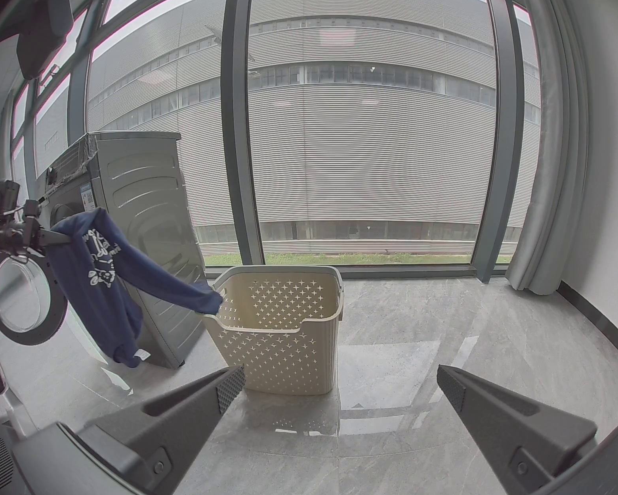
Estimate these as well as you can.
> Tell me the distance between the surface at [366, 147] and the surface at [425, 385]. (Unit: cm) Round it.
112
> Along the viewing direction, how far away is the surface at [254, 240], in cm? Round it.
120
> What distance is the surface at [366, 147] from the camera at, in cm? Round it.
102
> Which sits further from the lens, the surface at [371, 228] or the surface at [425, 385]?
surface at [371, 228]
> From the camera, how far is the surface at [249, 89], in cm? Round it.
95
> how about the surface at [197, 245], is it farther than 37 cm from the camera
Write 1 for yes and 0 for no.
1
